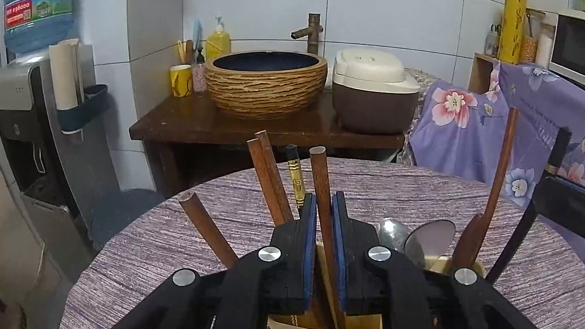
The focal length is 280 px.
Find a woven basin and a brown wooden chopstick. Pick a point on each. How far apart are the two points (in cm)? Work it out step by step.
Woven basin: pixel (256, 84), depth ~ 68.1 cm
Brown wooden chopstick: pixel (191, 202), depth ~ 9.7 cm
Difference in the image plane ~ 18.5 cm
Depth difference = 68.1 - 9.7 = 58.4 cm
Straight-line distance = sqrt(difference in the image plane**2 + depth difference**2) = sqrt(18.5**2 + 58.4**2) = 61.3 cm
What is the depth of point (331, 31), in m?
1.05
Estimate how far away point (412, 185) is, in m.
0.51
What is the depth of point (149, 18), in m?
0.72
